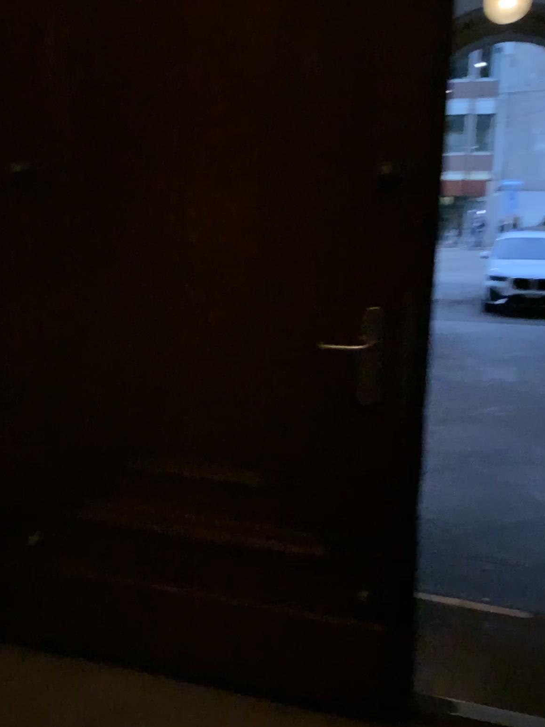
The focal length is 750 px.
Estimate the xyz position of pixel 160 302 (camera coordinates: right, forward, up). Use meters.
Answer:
(-0.30, 2.03, 0.17)

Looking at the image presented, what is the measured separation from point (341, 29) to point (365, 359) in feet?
2.55

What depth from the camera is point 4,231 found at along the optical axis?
2.12 metres

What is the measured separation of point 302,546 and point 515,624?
0.90 m

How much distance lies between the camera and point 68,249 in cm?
207

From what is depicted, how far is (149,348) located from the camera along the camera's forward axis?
2064 millimetres

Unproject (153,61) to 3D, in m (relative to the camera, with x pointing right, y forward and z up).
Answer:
(-0.30, 1.89, 0.77)

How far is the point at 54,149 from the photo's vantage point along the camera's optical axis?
6.61 feet

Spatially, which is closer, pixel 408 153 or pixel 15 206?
pixel 408 153

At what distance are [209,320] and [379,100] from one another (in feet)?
2.30

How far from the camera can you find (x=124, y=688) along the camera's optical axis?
214cm

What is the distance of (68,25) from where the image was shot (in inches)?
75.9

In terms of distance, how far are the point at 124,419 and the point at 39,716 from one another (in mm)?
817

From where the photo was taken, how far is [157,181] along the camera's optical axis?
6.43 ft

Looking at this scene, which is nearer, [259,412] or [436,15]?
[436,15]

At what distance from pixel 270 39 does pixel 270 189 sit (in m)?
0.35

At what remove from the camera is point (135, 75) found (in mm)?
1914

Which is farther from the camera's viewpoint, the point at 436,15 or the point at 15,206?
the point at 15,206

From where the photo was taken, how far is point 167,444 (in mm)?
2105

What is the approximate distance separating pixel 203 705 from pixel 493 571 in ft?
9.17

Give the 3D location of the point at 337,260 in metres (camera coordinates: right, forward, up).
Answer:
(0.16, 1.84, 0.26)
